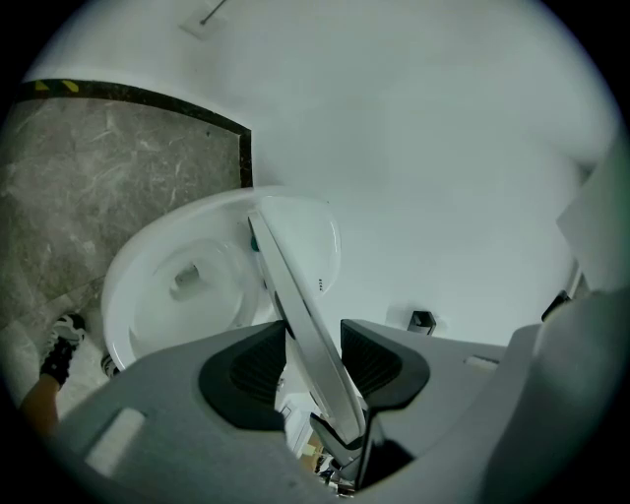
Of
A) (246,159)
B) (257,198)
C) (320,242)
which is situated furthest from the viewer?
(246,159)

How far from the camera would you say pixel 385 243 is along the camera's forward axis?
0.669 m

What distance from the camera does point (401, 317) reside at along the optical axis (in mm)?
733

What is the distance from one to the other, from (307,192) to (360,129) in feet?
1.313

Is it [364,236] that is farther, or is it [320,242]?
[364,236]

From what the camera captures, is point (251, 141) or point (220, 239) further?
point (251, 141)

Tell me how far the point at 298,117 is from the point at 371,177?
502mm

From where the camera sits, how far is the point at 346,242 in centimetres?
73.0

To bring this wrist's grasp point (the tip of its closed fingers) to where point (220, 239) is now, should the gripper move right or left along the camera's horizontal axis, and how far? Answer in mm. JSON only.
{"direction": "left", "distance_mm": 205}

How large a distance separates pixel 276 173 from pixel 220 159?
1.093 feet

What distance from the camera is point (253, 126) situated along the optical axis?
70.8 cm

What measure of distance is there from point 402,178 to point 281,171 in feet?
1.980

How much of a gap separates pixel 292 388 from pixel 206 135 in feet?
5.102

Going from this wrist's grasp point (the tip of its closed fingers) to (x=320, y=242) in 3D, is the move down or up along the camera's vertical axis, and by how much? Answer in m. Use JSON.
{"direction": "up", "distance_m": 0.076}

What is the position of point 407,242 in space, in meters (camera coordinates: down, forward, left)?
(-0.036, 0.634, -0.438)

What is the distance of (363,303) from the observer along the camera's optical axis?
0.784 m

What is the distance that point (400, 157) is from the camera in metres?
0.543

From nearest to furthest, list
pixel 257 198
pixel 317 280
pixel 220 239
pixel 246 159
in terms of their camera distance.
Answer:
pixel 220 239
pixel 257 198
pixel 317 280
pixel 246 159

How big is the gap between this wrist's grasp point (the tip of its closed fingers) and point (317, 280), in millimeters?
401

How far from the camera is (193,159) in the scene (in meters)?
0.531

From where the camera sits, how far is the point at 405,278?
677 mm

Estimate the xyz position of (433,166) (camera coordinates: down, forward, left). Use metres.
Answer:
(-0.371, 0.503, -0.531)

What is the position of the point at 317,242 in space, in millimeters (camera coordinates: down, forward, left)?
(-23, 447, -10)

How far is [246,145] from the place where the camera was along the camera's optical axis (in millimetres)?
758

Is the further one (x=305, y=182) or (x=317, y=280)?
(x=305, y=182)

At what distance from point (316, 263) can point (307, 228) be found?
0.398ft

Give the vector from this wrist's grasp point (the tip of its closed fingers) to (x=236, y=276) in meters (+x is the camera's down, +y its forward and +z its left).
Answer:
(0.010, 0.229, 0.197)
